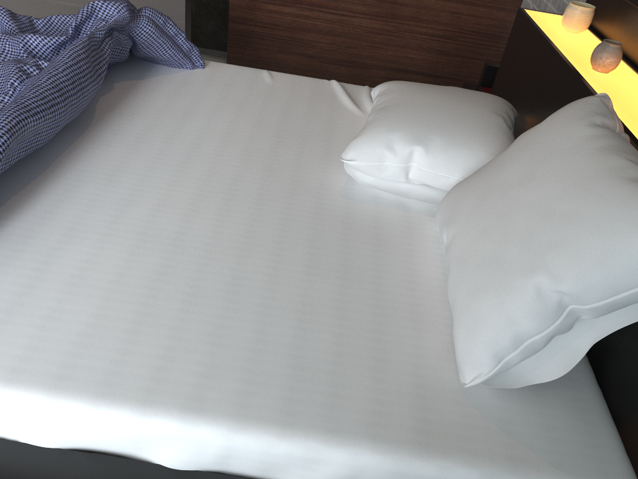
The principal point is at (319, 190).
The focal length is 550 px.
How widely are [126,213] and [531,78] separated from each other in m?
1.25

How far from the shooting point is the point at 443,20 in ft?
9.55

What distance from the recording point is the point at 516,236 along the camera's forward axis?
3.07 feet

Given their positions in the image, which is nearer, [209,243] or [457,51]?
[209,243]

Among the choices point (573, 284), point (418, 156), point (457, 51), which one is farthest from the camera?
point (457, 51)

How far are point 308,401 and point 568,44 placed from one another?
1.30m

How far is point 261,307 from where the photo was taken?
3.39ft

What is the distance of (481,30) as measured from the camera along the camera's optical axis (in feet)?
9.59

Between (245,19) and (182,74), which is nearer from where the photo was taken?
(182,74)

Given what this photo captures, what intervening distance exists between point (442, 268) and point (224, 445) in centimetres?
60

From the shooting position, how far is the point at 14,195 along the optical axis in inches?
47.6

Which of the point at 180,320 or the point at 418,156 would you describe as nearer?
the point at 180,320

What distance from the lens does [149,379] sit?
87 cm

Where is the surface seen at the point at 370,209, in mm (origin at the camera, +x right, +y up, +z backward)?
(127, -47, -1355)

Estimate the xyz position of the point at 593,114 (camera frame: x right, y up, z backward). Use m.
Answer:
(0.53, 0.15, -1.06)

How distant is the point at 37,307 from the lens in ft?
3.15

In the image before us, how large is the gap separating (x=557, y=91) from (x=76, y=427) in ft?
4.46

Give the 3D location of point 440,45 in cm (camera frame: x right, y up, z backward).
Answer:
(66, 79, -298)

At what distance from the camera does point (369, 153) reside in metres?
1.36

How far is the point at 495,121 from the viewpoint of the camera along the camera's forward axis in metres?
1.44

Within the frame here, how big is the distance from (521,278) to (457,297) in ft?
0.42

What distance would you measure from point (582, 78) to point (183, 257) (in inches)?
41.4

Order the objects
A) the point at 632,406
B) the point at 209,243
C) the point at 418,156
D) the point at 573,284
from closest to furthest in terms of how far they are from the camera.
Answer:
the point at 573,284, the point at 632,406, the point at 209,243, the point at 418,156
